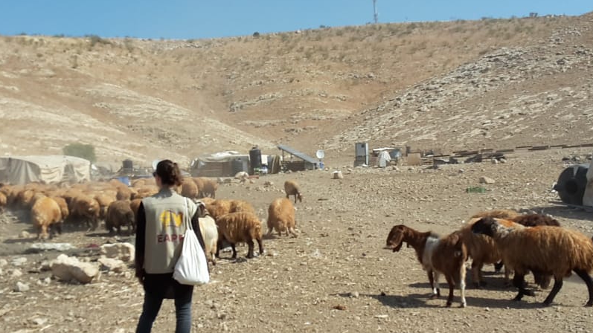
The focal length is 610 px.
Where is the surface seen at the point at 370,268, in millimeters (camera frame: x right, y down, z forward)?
(1147, 1595, 9573)

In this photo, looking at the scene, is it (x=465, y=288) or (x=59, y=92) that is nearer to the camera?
(x=465, y=288)

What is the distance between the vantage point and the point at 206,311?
7459mm

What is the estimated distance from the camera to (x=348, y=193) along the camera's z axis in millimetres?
20778

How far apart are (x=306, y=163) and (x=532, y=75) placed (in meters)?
21.1

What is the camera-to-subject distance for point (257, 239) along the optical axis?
11.0 meters

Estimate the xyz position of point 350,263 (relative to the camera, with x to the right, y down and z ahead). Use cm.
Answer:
(88, 157, 995)

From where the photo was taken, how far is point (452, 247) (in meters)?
7.53

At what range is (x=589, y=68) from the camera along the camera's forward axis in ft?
135

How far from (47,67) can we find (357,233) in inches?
1975

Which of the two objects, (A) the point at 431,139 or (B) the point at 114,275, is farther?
(A) the point at 431,139

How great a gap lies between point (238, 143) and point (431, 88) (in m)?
16.9

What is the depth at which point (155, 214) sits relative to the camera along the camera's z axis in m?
5.22

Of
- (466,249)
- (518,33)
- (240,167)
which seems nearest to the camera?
(466,249)

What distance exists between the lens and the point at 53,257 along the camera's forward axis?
12048 millimetres

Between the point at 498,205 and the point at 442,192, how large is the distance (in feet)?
9.50

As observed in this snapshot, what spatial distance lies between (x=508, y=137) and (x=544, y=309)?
28.0 meters

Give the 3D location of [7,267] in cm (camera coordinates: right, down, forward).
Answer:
(-525, 183, 1100)

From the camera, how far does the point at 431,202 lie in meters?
17.6

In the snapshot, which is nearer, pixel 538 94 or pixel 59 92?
pixel 538 94

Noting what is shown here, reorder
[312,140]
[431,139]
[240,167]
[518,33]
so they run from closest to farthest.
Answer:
[240,167], [431,139], [312,140], [518,33]

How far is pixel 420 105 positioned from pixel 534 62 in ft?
29.4

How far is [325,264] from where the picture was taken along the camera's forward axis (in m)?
9.88
